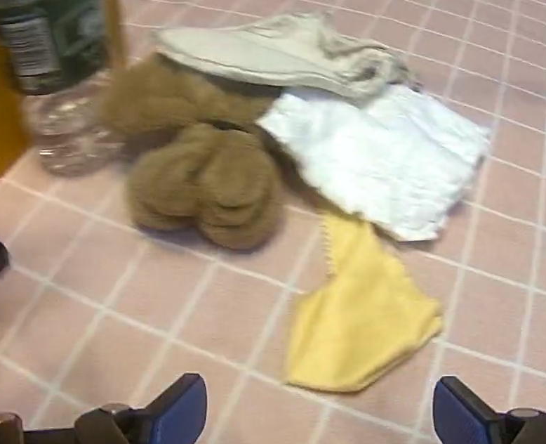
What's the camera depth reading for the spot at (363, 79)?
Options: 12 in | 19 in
12 in
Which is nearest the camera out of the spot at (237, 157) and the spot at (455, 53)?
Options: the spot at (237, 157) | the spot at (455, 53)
the spot at (237, 157)
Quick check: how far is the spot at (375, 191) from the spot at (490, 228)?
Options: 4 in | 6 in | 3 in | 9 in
3 in
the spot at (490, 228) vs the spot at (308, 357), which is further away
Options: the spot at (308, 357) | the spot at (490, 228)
the spot at (490, 228)
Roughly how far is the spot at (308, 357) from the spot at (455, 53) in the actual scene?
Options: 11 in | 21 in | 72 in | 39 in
11 in
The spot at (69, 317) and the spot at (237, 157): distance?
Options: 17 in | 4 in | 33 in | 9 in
4 in
